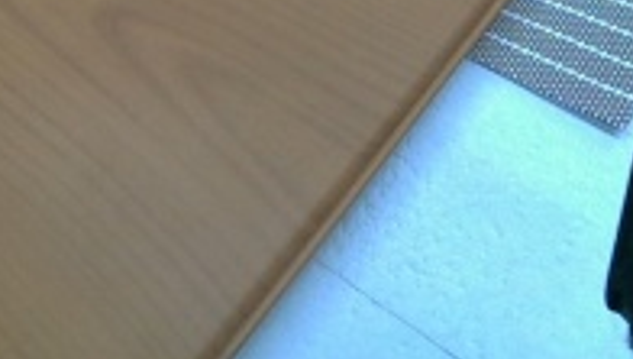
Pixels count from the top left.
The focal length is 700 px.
Pixel <292, 21> is at a depth of 24.0cm.
Of the two, pixel <376, 331> and pixel <560, 137>, the farther is pixel <560, 137>.
From the lens, the tray at <124, 63> is about 22.7cm away.
Pixel <408, 137> has a depth from the camera of 22.4cm.
Relative to the camera, pixel <408, 240> sits at a depth of 20.8cm.
The distance separating the tray at <124, 63> and pixel <376, 331> is roughly 11.6cm.
The camera is separated from pixel <570, 182> by 22.1cm.
